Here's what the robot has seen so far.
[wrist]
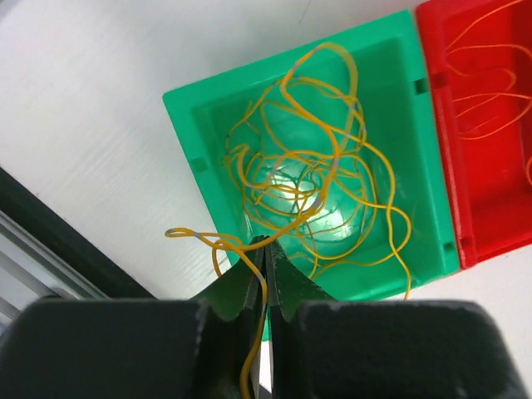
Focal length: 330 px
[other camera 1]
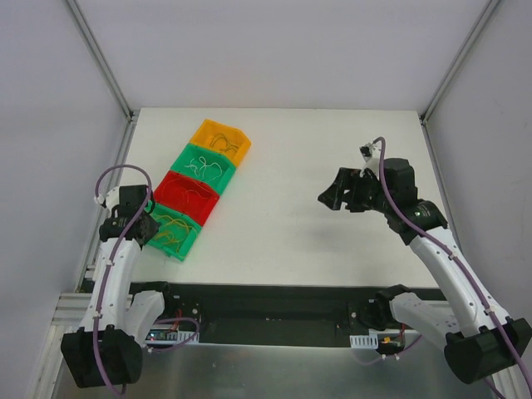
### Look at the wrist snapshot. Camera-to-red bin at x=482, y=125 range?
0.243 m

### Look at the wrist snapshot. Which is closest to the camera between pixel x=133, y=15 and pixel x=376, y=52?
pixel x=376, y=52

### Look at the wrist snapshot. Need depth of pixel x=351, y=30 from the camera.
0.152 m

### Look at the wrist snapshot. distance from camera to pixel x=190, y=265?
0.251 m

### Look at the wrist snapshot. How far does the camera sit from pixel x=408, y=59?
0.157 m

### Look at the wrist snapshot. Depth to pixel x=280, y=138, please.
0.231 m

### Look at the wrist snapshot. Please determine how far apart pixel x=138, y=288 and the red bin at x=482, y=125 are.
0.291 m

